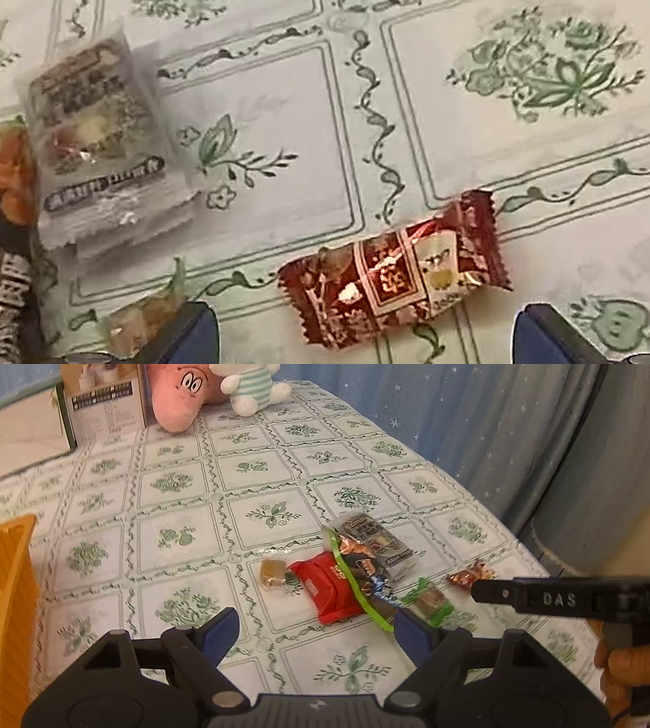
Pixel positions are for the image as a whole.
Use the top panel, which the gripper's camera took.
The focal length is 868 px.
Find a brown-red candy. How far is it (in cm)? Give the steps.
Position in the image: (396, 268)
Edges: (298, 315), (496, 238)
Apparent size = sqrt((496 - 298)^2 + (315 - 238)^2) = 212 px
Real size ≈ 4.9 cm
Depth = focal length * real size / apparent size = 868 * 4.9 / 212 = 20.1 cm
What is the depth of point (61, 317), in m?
0.226
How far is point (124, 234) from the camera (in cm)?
22.4
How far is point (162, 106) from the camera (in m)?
0.272
